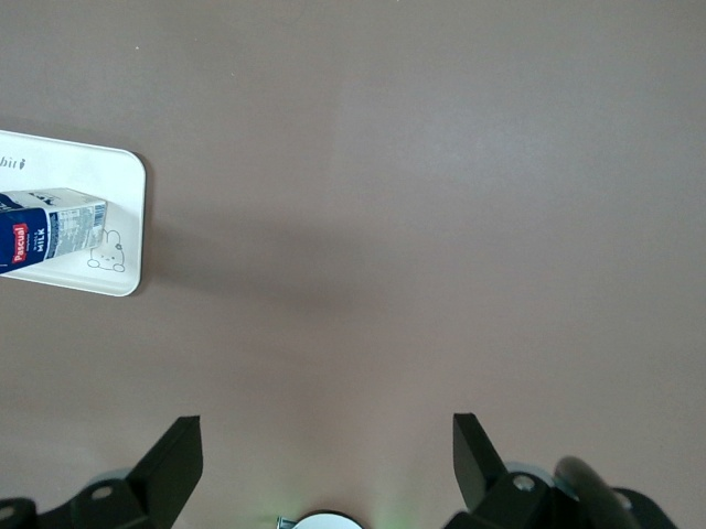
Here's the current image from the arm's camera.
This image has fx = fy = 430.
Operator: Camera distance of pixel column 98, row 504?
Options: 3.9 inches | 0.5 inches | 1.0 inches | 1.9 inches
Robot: 3.9 inches
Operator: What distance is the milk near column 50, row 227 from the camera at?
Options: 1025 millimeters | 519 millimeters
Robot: 519 millimeters
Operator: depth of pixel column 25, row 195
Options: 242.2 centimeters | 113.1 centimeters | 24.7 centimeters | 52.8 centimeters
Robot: 52.8 centimeters
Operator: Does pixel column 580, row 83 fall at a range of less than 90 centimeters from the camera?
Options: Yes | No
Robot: Yes
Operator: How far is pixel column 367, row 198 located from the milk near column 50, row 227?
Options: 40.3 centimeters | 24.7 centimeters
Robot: 40.3 centimeters
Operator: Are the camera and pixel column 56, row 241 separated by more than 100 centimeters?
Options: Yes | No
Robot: No
